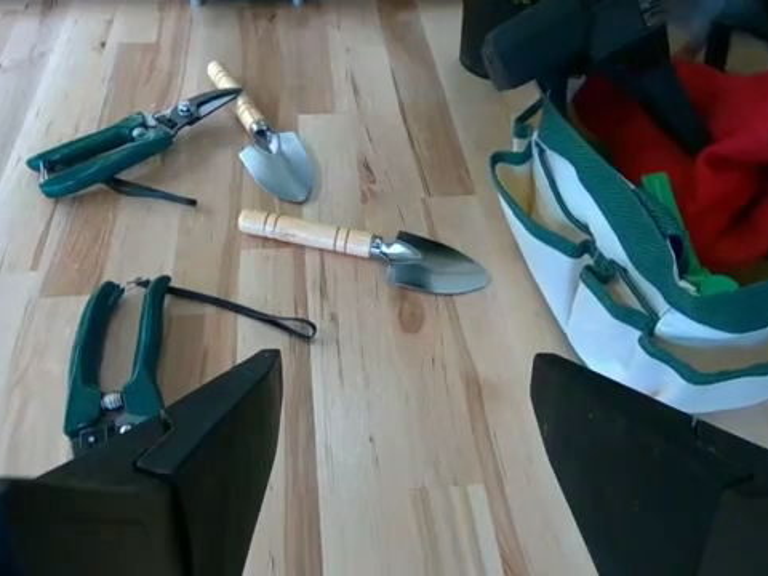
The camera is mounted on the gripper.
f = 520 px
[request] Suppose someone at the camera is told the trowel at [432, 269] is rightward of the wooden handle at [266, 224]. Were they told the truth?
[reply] yes
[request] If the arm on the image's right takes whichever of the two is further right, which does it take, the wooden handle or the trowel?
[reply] the trowel
